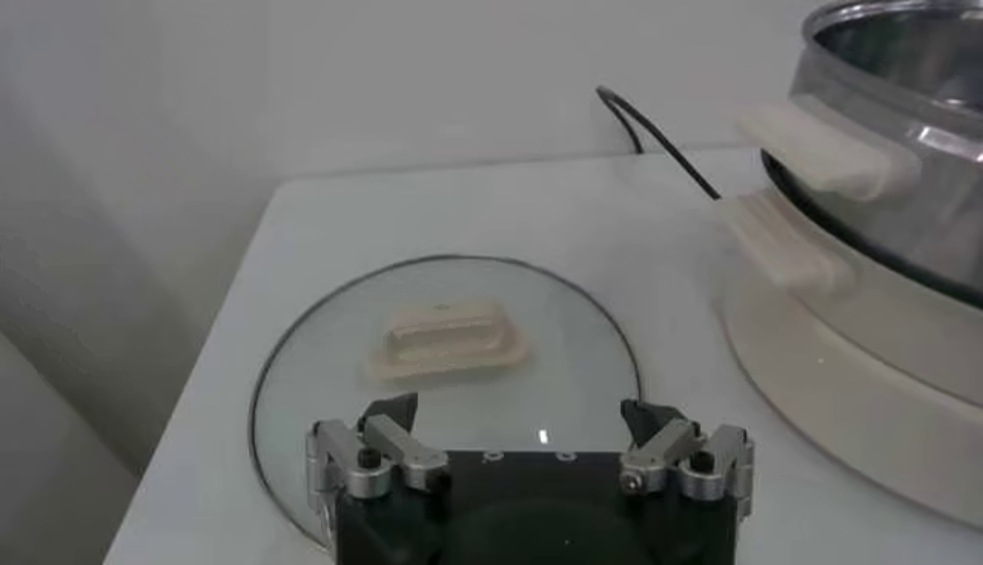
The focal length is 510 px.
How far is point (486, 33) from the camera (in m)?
0.529
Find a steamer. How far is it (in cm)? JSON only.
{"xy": [891, 154], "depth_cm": 21.8}
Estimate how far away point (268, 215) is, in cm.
54.1
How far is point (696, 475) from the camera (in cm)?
14.4
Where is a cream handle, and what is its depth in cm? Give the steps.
Position in the image: (446, 341)
Edge pixels: (380, 345), (516, 329)
Size in pixels = √((516 - 380)² + (345 - 329)²) = 137 px
Physical size ≈ 9.3 cm
Distance = focal length × physical size / size in pixels = 510 × 9.3 / 137 = 34.6 cm
